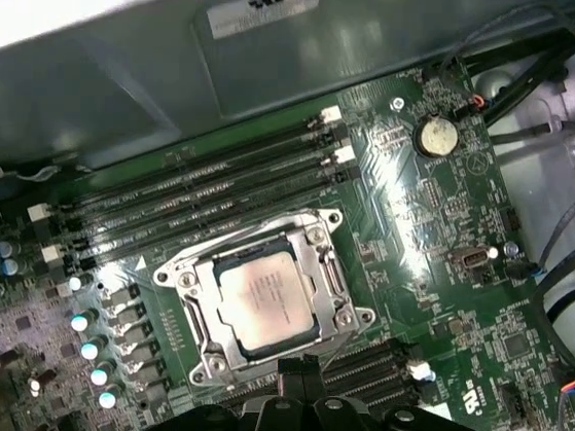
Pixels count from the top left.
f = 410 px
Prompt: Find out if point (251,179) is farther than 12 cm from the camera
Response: Yes.

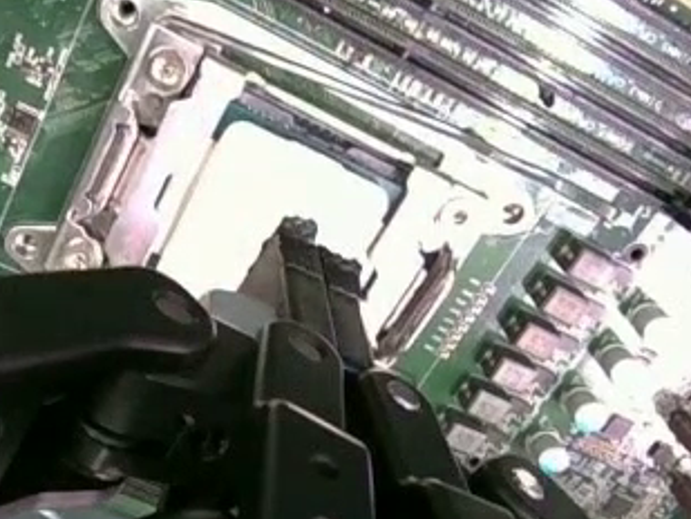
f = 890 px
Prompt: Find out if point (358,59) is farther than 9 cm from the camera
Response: Yes.

